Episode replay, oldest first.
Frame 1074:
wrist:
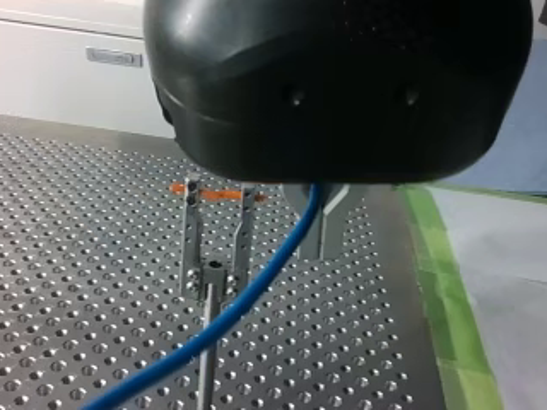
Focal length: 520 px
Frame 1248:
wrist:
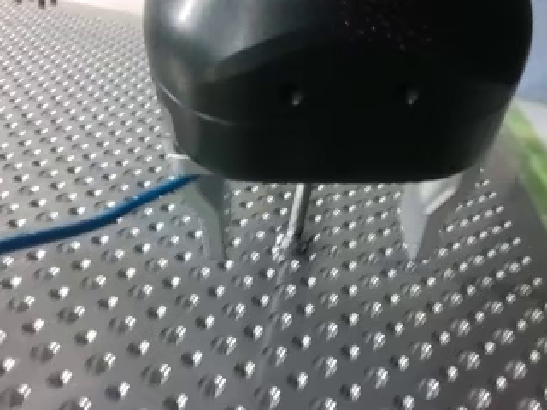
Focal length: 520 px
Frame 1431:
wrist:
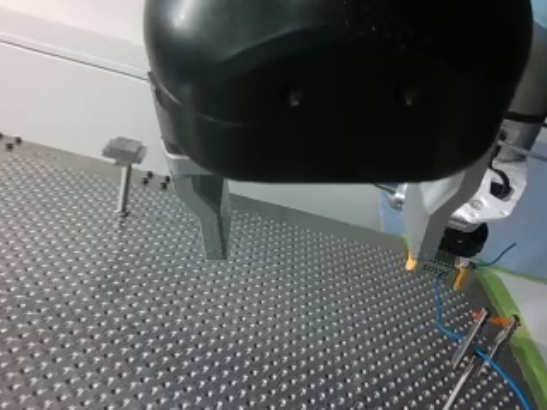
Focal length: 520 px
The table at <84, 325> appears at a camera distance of 519 mm.
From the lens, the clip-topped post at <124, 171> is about 698 mm away.
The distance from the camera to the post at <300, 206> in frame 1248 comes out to 255 mm.
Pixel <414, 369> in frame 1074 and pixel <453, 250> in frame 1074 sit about 200 mm from each other.
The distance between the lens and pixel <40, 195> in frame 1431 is 716 mm.
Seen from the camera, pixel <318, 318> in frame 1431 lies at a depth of 627 mm.
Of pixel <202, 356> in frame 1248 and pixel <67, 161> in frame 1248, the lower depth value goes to pixel <202, 356> in frame 1248.
